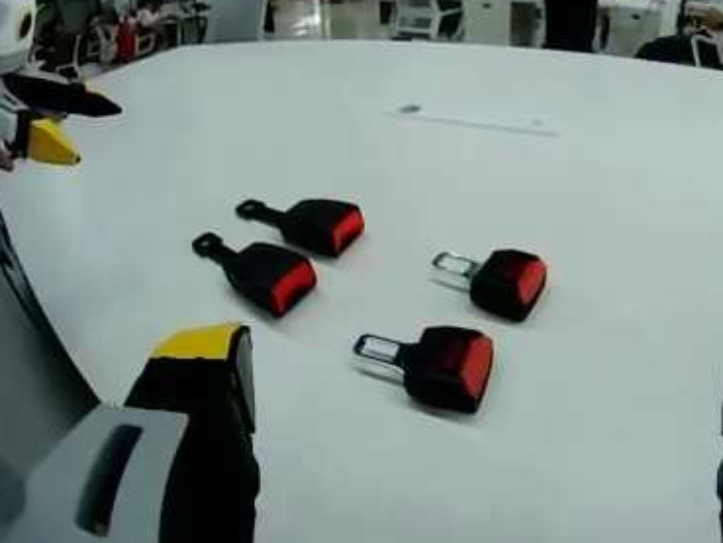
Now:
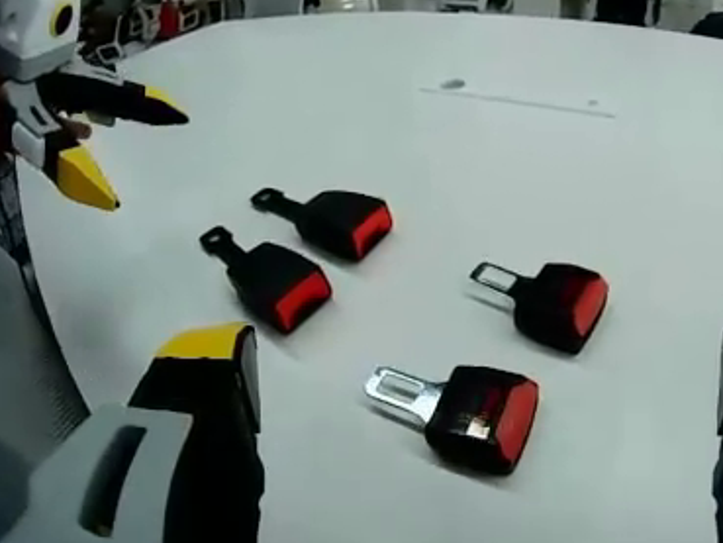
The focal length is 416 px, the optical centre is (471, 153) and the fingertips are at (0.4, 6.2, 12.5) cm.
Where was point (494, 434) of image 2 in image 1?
[459, 375]
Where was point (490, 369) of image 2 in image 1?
[452, 327]
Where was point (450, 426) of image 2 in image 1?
[422, 372]
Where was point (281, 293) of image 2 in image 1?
[272, 282]
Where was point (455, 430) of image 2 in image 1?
[426, 374]
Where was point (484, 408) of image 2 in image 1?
[450, 358]
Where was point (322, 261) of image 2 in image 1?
[307, 255]
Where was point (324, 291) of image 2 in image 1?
[310, 279]
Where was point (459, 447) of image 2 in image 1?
[430, 390]
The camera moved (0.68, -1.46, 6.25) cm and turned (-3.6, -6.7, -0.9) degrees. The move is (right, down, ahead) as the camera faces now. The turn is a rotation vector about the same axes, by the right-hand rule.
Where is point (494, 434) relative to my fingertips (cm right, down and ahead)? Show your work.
In image 1: (459, 375)
Lens distortion: too large to triangulate
Depth by eye ≈ 15.7 cm
Right of the camera ≈ 1.1 cm
Down from the camera ≈ 12.8 cm
From the fingertips = (right, down, depth) - fingertips = (1.1, 12.8, 15.7) - (0.4, 6.2, 12.5) = (0.7, 6.6, 3.2) cm
Would the fingertips close on that exact spot? no
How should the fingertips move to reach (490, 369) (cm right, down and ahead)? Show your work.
In image 1: (452, 327)
Lens distortion: too large to triangulate
Depth by eye ≈ 19.1 cm
Right of the camera ≈ 1.0 cm
Down from the camera ≈ 11.0 cm
From the fingertips = (right, down, depth) - fingertips = (1.0, 11.0, 19.1) - (0.4, 6.2, 12.5) = (0.6, 4.8, 6.6) cm
Would the fingertips close on that exact spot? no
